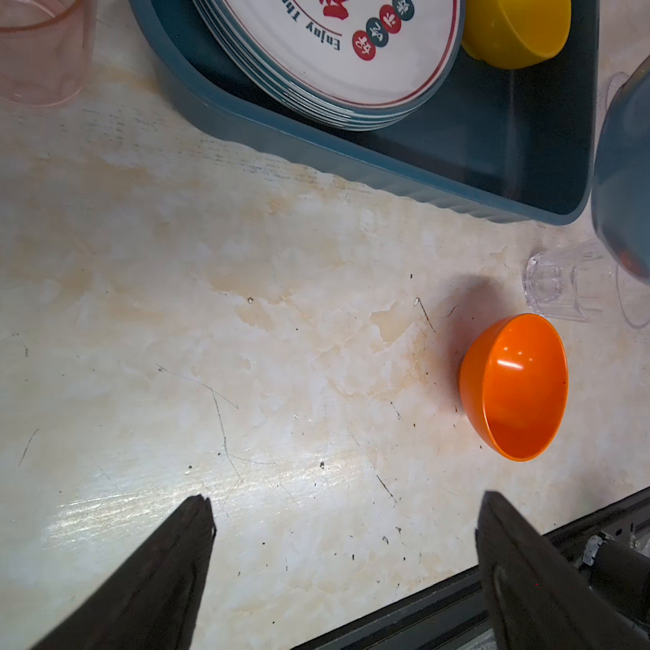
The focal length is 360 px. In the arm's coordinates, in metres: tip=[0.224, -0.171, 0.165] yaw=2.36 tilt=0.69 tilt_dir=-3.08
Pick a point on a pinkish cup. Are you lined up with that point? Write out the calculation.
Pinkish cup: at (6, 45)
Going straight down, the gripper lands at: (217, 402)
Gap right in the image ≈ -0.086 m
Gap up in the image ≈ 0.140 m
Image right, in the arm's axes = (cos(yaw), sin(yaw)) = (cos(2.36), sin(2.36)) = (-0.710, 0.704)
Image up, in the arm's axes = (-sin(yaw), cos(yaw)) = (-0.704, -0.710)
Move = gap right × image right + gap up × image up = -0.086 × (-0.710, 0.704) + 0.140 × (-0.704, -0.710) = (-0.038, -0.160) m
Goal = tip + move = (0.224, -0.171) + (-0.038, -0.160) = (0.186, -0.331) m
Distance to move = √((-0.038)² + (-0.160)²) = 0.164 m
Lined up (within 0.02 m)? 0.164 ≥ 0.02, so no
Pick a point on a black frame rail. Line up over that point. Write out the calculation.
Black frame rail: at (446, 611)
Going straight down, the gripper lands at: (217, 402)
Gap right in the image ≈ 0.202 m
Gap up in the image ≈ -0.198 m
Image right, in the arm's axes = (cos(yaw), sin(yaw)) = (cos(2.36), sin(2.36)) = (-0.710, 0.704)
Image up, in the arm's axes = (-sin(yaw), cos(yaw)) = (-0.704, -0.710)
Move = gap right × image right + gap up × image up = 0.202 × (-0.710, 0.704) + (-0.198) × (-0.704, -0.710) = (-0.004, 0.283) m
Goal = tip + move = (0.224, -0.171) + (-0.004, 0.283) = (0.220, 0.112) m
Distance to move = √((-0.004)² + 0.283²) = 0.283 m
Lined up to begin with (within 0.02 m)? 0.283 ≥ 0.02, so no
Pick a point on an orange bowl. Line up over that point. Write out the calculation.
Orange bowl: at (515, 388)
Going straight down, the gripper lands at: (217, 402)
Gap right in the image ≈ 0.264 m
Gap up in the image ≈ -0.011 m (measured parallel to the ground, though from here the point appears above the landing spot)
Image right, in the arm's axes = (cos(yaw), sin(yaw)) = (cos(2.36), sin(2.36)) = (-0.710, 0.704)
Image up, in the arm's axes = (-sin(yaw), cos(yaw)) = (-0.704, -0.710)
Move = gap right × image right + gap up × image up = 0.264 × (-0.710, 0.704) + (-0.011) × (-0.704, -0.710) = (-0.180, 0.194) m
Goal = tip + move = (0.224, -0.171) + (-0.180, 0.194) = (0.044, 0.023) m
Distance to move = √((-0.180)² + 0.194²) = 0.265 m
Lined up to begin with (within 0.02 m)? 0.265 ≥ 0.02, so no
